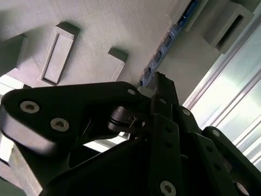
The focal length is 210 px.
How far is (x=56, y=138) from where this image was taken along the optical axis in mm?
72

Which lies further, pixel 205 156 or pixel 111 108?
pixel 111 108

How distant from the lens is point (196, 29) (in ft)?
0.585

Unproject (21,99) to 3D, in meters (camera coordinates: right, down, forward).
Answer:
(-0.040, 0.001, 0.081)

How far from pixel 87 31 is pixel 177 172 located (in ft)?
0.493

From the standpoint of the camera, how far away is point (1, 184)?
1.441 metres

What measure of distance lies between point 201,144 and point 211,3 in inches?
4.95

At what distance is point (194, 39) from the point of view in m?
0.183

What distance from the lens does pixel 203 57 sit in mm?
190

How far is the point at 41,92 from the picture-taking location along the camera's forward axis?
3.49 inches

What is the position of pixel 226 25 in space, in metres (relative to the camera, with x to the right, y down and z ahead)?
(0.071, -0.054, 0.152)

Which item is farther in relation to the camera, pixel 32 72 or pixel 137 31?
pixel 32 72

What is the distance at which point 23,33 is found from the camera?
0.192m

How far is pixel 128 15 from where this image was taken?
0.581 feet

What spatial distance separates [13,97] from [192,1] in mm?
129

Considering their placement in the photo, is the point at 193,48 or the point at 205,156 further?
the point at 193,48

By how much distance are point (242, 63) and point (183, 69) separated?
58 mm
